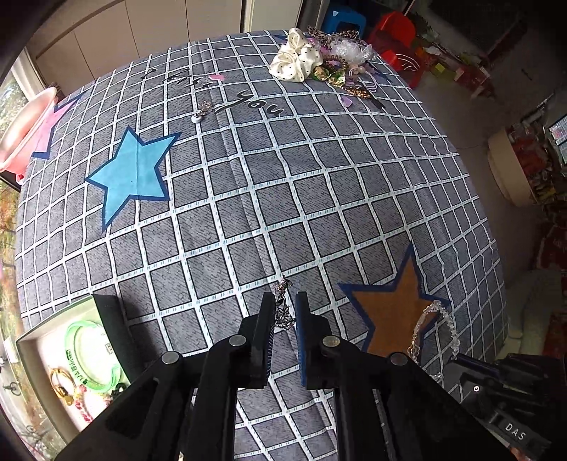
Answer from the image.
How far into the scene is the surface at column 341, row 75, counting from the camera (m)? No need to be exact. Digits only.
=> 0.26
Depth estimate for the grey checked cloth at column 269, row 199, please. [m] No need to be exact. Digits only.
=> 0.21
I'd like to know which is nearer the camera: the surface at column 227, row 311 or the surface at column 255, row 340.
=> surface at column 255, row 340
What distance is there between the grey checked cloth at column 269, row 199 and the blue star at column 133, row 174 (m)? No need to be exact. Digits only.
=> 0.16
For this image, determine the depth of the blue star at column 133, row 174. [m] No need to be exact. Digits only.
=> 0.19
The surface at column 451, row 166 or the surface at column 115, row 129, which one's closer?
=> surface at column 115, row 129
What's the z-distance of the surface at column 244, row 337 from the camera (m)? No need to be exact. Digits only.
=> 0.08
